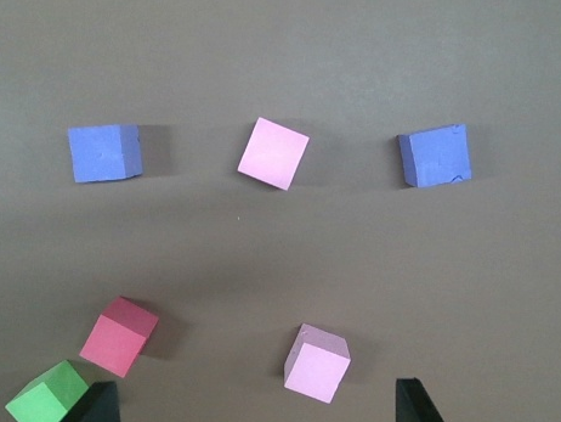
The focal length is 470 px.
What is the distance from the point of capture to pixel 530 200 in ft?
1.854

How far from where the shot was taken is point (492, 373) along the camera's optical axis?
1.978 ft

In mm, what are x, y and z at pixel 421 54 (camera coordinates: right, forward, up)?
(165, 542, 182)

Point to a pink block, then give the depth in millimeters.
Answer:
[317,364], 544 millimeters

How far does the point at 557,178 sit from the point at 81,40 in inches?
23.25

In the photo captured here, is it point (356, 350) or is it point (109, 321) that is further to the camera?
point (356, 350)

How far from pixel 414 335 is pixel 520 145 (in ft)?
0.877

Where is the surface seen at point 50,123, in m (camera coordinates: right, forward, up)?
(-0.277, 0.568, 0.105)

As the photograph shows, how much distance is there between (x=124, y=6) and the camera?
0.544 m

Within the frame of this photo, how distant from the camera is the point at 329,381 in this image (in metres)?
0.547

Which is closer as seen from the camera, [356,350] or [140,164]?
[140,164]

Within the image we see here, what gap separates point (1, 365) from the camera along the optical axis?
618 millimetres

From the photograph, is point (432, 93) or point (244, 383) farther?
point (244, 383)

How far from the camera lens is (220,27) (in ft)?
1.787

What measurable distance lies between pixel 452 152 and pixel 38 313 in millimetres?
543

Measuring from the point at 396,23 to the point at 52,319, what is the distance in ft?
1.836

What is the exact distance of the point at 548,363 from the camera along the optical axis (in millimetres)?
598

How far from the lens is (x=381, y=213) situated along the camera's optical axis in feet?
1.881
